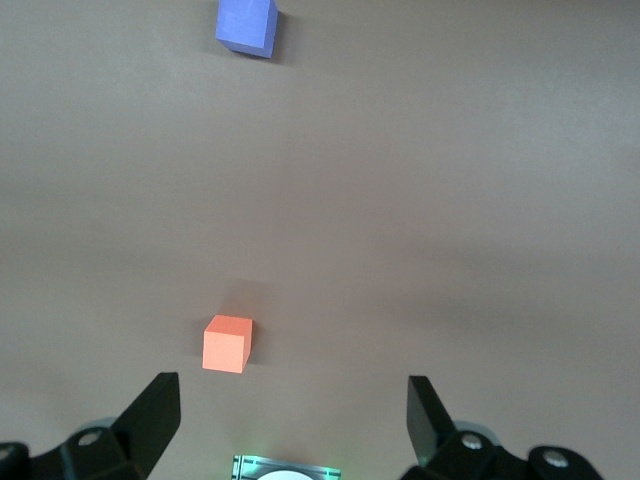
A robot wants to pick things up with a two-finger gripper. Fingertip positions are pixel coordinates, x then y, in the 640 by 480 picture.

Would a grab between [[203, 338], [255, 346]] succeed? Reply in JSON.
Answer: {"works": true}

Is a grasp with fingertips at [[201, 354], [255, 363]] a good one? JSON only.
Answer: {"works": true}

